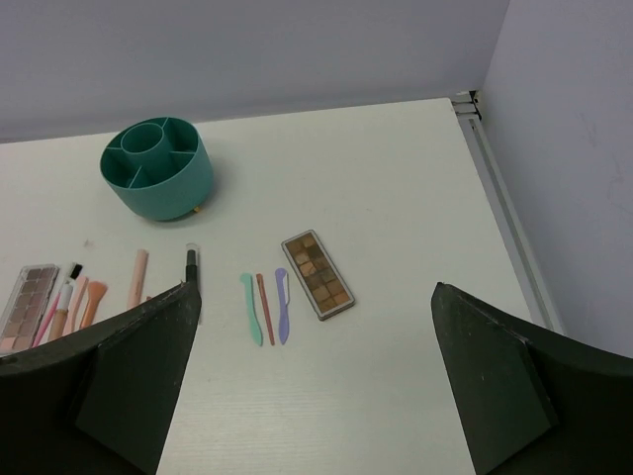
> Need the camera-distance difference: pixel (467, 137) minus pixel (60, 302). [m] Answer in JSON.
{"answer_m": 0.125}
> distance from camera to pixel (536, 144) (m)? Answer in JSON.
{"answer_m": 0.563}
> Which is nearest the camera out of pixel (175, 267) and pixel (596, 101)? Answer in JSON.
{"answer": "pixel (596, 101)"}
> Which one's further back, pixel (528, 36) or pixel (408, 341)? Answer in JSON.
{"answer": "pixel (528, 36)"}
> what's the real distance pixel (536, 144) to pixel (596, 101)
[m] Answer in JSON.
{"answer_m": 0.127}
